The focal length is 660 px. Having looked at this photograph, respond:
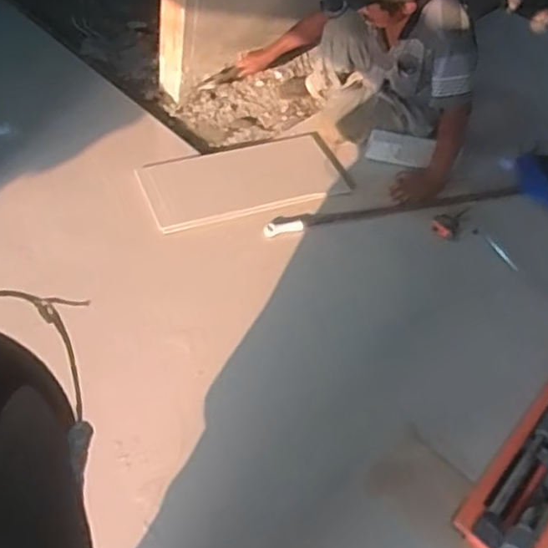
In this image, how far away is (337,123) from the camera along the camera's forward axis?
209.8 centimetres

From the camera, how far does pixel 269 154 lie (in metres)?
2.061

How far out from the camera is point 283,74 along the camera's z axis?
90.72 inches

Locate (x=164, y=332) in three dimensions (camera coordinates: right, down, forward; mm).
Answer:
(-268, 136, 1647)

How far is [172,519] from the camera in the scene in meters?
1.393

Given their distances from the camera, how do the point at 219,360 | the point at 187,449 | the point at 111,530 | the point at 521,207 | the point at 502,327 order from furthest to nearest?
the point at 521,207 > the point at 502,327 > the point at 219,360 > the point at 187,449 > the point at 111,530

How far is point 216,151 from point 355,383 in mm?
834

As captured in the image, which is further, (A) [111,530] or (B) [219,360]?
(B) [219,360]

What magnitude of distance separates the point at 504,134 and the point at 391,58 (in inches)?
23.09

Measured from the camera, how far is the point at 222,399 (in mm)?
1581

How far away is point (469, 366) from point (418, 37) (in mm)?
877

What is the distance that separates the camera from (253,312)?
5.705ft

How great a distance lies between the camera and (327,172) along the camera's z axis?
2.030 meters

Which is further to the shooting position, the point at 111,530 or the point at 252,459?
the point at 252,459

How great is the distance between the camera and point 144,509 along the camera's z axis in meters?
1.360

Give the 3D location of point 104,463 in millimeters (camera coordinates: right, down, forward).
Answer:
(-339, 370, 1372)

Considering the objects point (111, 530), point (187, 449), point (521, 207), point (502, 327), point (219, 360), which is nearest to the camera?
point (111, 530)

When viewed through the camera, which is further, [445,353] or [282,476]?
[445,353]

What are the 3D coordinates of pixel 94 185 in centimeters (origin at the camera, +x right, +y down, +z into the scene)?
(-50.2, -24.8, 181.9)

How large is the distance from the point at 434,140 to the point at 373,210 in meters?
0.327

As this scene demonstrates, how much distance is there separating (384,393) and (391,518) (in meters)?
0.292

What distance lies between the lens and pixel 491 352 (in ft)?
5.883

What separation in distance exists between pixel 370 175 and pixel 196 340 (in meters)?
0.778
